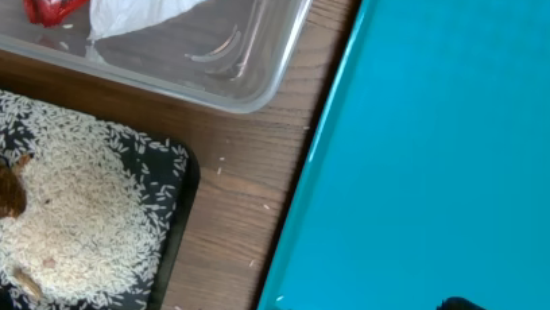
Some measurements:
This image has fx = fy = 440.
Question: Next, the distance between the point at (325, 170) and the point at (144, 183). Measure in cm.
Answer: approximately 13.7 centimeters

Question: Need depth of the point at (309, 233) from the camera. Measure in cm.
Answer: approximately 34.7 centimeters

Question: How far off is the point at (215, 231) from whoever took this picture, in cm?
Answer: approximately 33.9 centimeters

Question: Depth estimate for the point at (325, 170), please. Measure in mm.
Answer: approximately 339 millimeters

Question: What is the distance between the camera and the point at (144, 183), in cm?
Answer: approximately 32.0 centimeters

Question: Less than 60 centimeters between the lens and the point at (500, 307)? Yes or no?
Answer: yes

